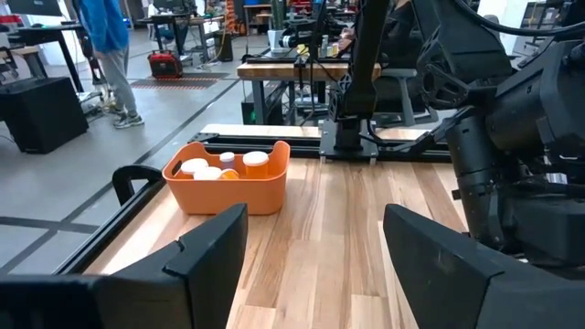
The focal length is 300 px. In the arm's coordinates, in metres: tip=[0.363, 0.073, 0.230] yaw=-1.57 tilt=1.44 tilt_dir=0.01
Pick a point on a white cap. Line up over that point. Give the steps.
White cap: at (254, 158)
Going straight down, the gripper lands: below the image
Error right in the image ≈ -0.091 m
Error up in the image ≈ 0.385 m
Image right, in the arm's axes = (cos(yaw), sin(yaw)) = (cos(-1.57), sin(-1.57)) = (0.001, -1.000)
Image up, in the arm's axes = (-sin(yaw), cos(yaw)) = (1.000, 0.001)
Move = error right × image right + error up × image up = -0.091 × (0.001, -1.000) + 0.385 × (1.000, 0.001) = (0.385, 0.091) m
New position = tip + move = (0.363, 0.073) + (0.385, 0.091) = (0.748, 0.164) m
Length of the move = √(0.385² + 0.091²) = 0.396 m
Lined up before moving (within 0.02 m)? 0.396 ≥ 0.02, so no
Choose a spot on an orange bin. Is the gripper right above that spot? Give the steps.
Orange bin: at (206, 196)
Going straight down, the gripper lands: below the image
Error right in the image ≈ -0.161 m
Error up in the image ≈ 0.305 m
Image right, in the arm's axes = (cos(yaw), sin(yaw)) = (cos(-1.57), sin(-1.57)) = (0.001, -1.000)
Image up, in the arm's axes = (-sin(yaw), cos(yaw)) = (1.000, 0.001)
Move = error right × image right + error up × image up = -0.161 × (0.001, -1.000) + 0.305 × (1.000, 0.001) = (0.305, 0.161) m
New position = tip + move = (0.363, 0.073) + (0.305, 0.161) = (0.668, 0.234) m
Length of the move = √(0.305² + 0.161²) = 0.345 m
Lined up (within 0.02 m)? 0.345 ≥ 0.02, so no
